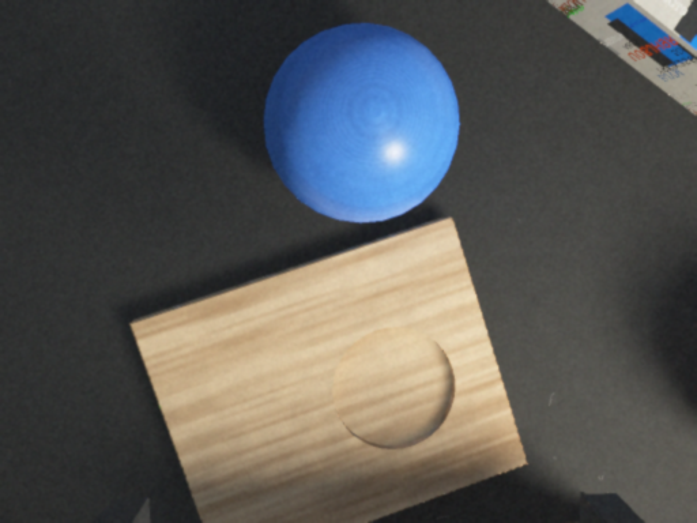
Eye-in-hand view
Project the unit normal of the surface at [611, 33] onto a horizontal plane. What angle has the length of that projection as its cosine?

0 degrees

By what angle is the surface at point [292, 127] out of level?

49 degrees

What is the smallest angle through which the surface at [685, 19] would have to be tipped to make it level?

0 degrees

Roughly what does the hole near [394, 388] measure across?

42 mm

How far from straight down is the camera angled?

7 degrees

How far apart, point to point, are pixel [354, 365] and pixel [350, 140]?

86 mm

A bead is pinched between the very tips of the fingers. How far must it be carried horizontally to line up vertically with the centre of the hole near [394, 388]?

22 mm

